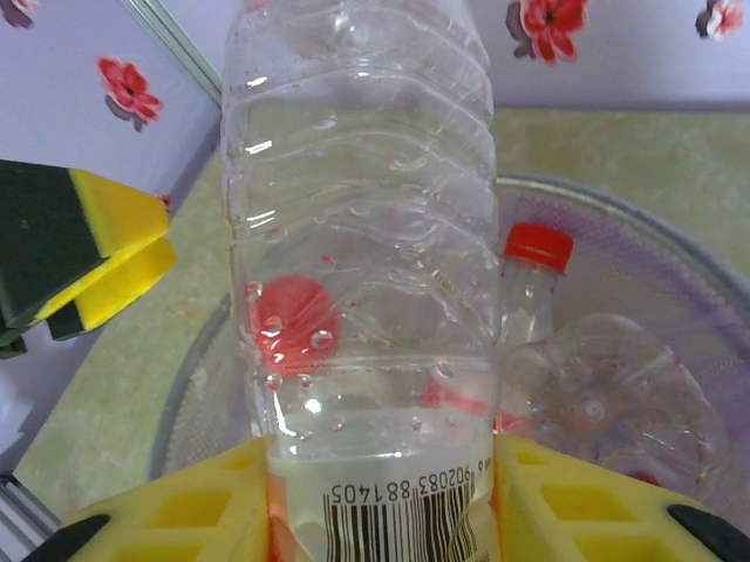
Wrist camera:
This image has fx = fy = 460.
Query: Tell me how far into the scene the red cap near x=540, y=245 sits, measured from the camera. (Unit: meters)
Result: 0.215m
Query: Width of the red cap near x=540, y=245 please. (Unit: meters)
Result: 0.018m
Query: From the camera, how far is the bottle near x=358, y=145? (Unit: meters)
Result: 0.083m
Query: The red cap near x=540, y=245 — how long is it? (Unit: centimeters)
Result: 3.0cm
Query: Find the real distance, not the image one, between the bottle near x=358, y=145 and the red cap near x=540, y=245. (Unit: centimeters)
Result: 15.5cm
